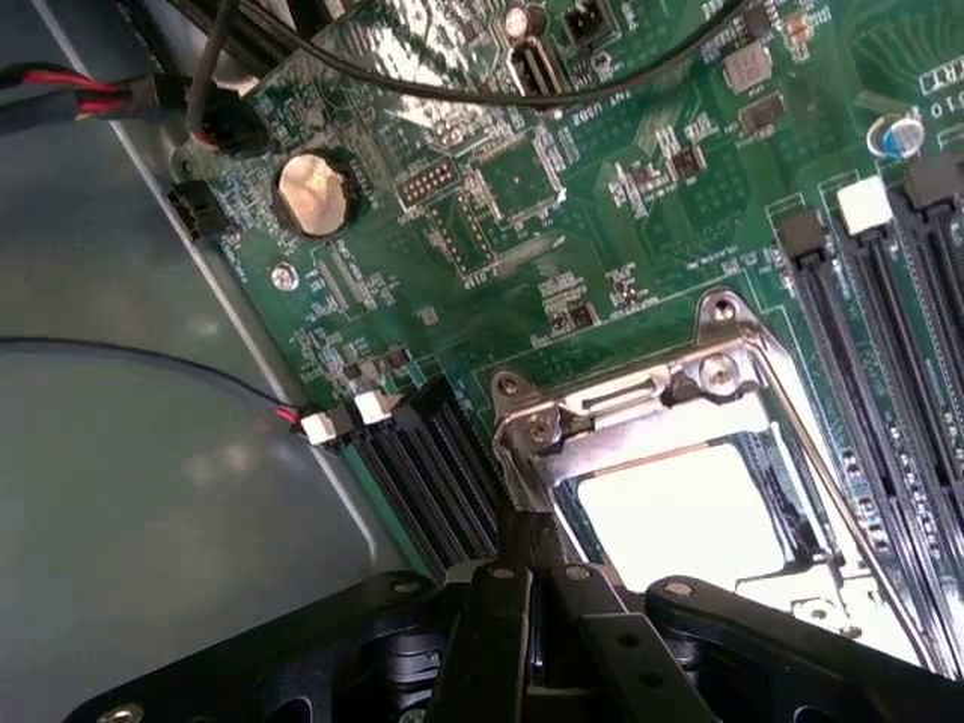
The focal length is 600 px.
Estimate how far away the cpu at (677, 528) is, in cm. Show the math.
Actual span ≈ 4.2 cm
Edges: (605, 548), (765, 505)
Span in pixels = √((765 - 605)² + (548 - 505)²) = 166 px
Distance from the camera = focal length × actual span / span in pixels = 600 × 4.2 / 166 = 15.2 cm
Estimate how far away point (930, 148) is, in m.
0.110
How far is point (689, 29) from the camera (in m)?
0.114
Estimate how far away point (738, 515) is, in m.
0.144
